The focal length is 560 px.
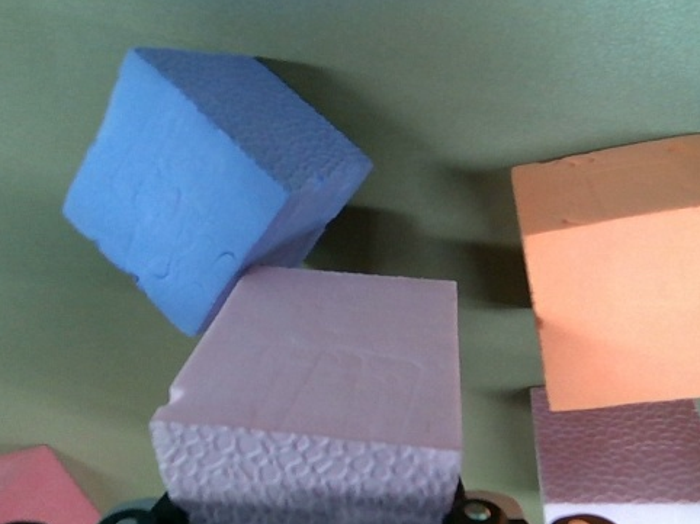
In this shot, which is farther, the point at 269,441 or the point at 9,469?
the point at 9,469

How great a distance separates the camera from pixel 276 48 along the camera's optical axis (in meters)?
0.192

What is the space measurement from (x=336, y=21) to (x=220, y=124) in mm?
64

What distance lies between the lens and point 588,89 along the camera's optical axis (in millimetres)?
177

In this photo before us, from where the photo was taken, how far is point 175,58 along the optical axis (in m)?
0.158

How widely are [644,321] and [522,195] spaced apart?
50mm

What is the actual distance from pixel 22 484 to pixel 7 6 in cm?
23.9

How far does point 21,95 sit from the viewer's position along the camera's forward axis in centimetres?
22.2

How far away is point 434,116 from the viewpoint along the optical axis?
0.627ft

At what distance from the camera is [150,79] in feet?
0.482

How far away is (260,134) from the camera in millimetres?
158

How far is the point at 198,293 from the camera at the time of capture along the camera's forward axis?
0.554 feet

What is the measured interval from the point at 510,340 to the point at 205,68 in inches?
5.92

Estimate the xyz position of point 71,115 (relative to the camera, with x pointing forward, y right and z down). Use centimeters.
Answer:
(22.1, -10.9, -5.8)

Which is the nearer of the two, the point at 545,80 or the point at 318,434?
the point at 318,434

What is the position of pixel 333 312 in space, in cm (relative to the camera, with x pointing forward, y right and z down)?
(14.3, -0.4, 1.3)

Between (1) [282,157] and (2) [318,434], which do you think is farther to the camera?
(1) [282,157]
